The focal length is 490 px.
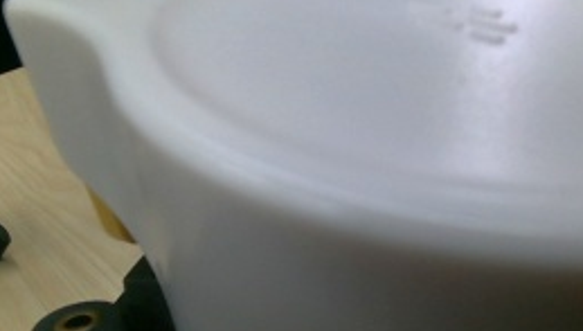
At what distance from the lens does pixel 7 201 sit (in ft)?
1.033

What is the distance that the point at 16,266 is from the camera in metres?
0.265

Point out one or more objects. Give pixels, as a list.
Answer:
- white lid (455, 147)

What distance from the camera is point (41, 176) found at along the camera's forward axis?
0.335m

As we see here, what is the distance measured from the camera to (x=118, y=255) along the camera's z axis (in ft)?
0.854

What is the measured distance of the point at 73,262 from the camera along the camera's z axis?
261 mm

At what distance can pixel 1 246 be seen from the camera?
0.862 feet

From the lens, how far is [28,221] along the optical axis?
11.61 inches

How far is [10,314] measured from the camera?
0.238 meters
